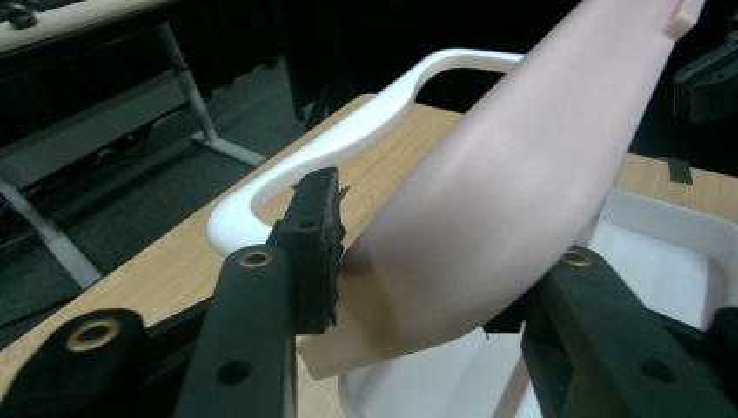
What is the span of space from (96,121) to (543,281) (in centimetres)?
177.8

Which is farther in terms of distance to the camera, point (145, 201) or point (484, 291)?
point (145, 201)

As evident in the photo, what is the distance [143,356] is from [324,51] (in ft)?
5.151

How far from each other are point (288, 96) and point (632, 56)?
2.256 m

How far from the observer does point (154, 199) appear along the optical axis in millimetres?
1593

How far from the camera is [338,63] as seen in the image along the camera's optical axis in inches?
59.09

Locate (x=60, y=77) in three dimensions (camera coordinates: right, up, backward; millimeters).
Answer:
(-1150, 490, -1394)

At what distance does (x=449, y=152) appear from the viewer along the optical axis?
0.074m

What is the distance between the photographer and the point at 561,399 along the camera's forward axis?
0.069 meters

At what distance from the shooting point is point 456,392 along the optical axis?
193 millimetres

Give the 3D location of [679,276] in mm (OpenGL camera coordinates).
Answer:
(190, -41, -229)

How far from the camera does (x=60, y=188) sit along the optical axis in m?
1.713

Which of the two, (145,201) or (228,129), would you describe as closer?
(145,201)

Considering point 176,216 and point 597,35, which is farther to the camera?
point 176,216

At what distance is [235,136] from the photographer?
6.244ft

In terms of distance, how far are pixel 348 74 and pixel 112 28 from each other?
31.32 inches

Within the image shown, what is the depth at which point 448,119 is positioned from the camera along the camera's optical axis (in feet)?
1.952

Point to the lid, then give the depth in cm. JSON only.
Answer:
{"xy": [488, 173], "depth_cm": 7.1}
